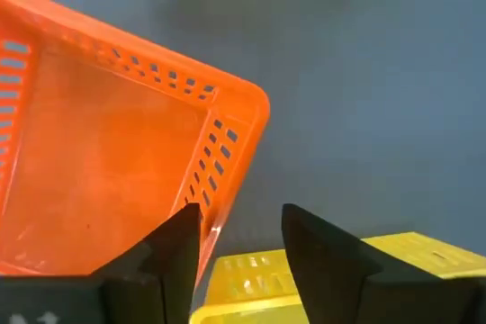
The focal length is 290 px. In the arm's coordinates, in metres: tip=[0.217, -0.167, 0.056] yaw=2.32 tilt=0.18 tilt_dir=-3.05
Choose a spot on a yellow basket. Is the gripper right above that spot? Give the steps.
Yellow basket: at (255, 281)
Where the gripper would land: (224, 181)
Offset right in the picture ≈ 0.011 m
Offset up in the picture ≈ -0.041 m
Picture right, in the arm's axes = (cos(yaw), sin(yaw)) = (cos(2.32), sin(2.32)) = (-0.681, 0.732)
Picture up, in the arm's axes = (-sin(yaw), cos(yaw)) = (-0.732, -0.681)
Move = offset right × picture right + offset up × picture up = 0.011 × (-0.681, 0.732) + (-0.041) × (-0.732, -0.681) = (0.023, 0.036) m
Goal = tip + move = (0.217, -0.167) + (0.023, 0.036) = (0.240, -0.131) m
Length of the move = √(0.023² + 0.036²) = 0.043 m
Lined up (within 0.02 m)? 0.043 ≥ 0.02, so no
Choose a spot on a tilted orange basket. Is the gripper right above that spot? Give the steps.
Tilted orange basket: at (96, 162)
Where the gripper would land: (224, 181)
Offset right in the picture ≈ -0.066 m
Offset up in the picture ≈ 0.012 m
Picture right, in the arm's axes = (cos(yaw), sin(yaw)) = (cos(2.32), sin(2.32)) = (-0.681, 0.732)
Picture up, in the arm's axes = (-sin(yaw), cos(yaw)) = (-0.732, -0.681)
Move = offset right × picture right + offset up × picture up = -0.066 × (-0.681, 0.732) + 0.012 × (-0.732, -0.681) = (0.036, -0.056) m
Goal = tip + move = (0.217, -0.167) + (0.036, -0.056) = (0.253, -0.223) m
Length of the move = √(0.036² + (-0.056)²) = 0.067 m
Lined up (within 0.02 m)? 0.067 ≥ 0.02, so no
